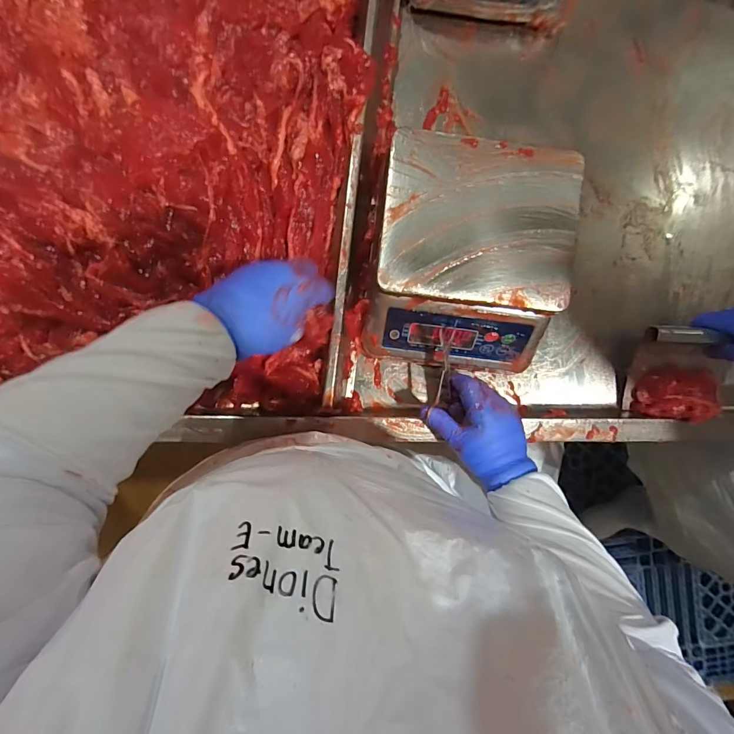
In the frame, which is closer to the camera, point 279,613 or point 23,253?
point 279,613

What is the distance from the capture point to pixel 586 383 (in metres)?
0.576

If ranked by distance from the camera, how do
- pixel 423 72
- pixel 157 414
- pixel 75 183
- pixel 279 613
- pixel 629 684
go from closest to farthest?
pixel 279 613, pixel 629 684, pixel 157 414, pixel 75 183, pixel 423 72

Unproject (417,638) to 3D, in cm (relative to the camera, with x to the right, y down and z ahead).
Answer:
(2.3, 12.2, 17.2)

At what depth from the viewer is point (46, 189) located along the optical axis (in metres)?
0.458

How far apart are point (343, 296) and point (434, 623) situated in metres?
0.387

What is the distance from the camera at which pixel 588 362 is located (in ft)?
1.868

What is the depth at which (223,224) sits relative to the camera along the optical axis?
49.8 centimetres

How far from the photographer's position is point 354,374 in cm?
54.7

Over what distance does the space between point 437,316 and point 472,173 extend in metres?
0.167

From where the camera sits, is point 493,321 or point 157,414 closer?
point 157,414

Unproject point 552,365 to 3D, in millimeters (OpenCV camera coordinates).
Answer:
(275, -2, 568)

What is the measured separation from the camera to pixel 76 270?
0.487 meters

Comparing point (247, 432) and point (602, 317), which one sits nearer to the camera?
point (247, 432)

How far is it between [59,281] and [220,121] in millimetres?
288

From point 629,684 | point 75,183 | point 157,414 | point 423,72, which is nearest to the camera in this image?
point 629,684

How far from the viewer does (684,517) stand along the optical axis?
795 mm

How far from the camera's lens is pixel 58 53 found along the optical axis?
45.0cm

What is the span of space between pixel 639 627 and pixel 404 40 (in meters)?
0.767

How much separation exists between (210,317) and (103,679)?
259mm

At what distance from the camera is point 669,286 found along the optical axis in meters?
0.573

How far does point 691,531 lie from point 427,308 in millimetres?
795

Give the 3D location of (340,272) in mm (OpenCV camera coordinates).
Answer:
(-34, -123, 497)
